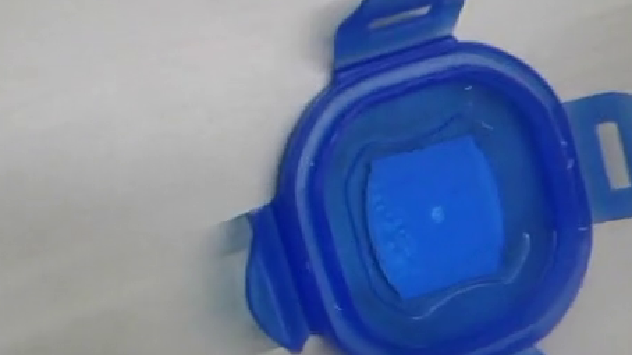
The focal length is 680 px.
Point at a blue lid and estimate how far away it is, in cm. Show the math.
Position in the image: (421, 240)
Endpoints: (297, 127), (587, 256)
Size in pixels = √((587 − 297)² + (256 − 127)²) = 317 px
Physical size ≈ 7.9 cm
Depth = focal length × physical size / size in pixels = 680 × 7.9 / 317 = 16.9 cm
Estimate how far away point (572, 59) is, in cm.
17.8
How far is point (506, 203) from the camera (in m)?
0.167
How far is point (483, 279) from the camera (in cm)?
16.5
